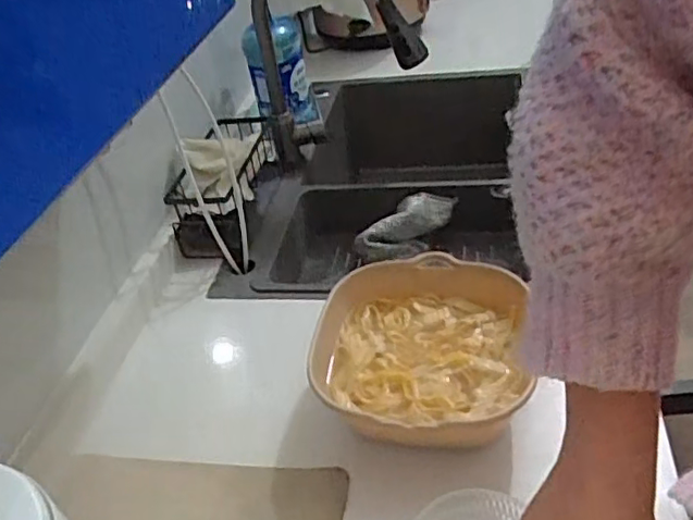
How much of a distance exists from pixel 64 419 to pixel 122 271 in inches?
7.53

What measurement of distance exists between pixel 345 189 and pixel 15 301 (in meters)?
0.505

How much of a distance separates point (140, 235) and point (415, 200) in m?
0.388

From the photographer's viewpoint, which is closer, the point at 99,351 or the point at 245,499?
the point at 245,499

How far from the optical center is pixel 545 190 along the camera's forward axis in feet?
0.972

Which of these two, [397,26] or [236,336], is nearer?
[236,336]

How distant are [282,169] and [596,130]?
79.9 cm

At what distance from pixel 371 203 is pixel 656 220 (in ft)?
2.451

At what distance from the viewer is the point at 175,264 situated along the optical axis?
0.861 metres

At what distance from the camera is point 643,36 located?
0.271 meters

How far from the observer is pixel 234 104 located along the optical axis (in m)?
1.206

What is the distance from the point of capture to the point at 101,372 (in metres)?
0.711

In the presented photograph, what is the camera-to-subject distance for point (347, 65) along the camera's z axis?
135.1cm

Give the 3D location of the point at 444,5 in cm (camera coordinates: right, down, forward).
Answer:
(25.2, -65.3, 165.5)

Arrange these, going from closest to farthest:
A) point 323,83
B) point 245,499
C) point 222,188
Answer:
point 245,499, point 222,188, point 323,83

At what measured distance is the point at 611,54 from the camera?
0.268 metres

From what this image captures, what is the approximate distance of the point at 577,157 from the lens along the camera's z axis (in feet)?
0.937

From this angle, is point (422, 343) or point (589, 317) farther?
point (422, 343)

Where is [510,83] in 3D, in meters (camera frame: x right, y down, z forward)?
(0.332, -0.358, 1.302)

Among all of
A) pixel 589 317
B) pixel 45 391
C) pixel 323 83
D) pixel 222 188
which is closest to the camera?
pixel 589 317

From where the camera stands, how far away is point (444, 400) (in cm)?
59.3

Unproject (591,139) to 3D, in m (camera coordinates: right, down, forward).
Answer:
(0.109, -0.054, 0.287)

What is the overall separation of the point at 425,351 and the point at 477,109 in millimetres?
817
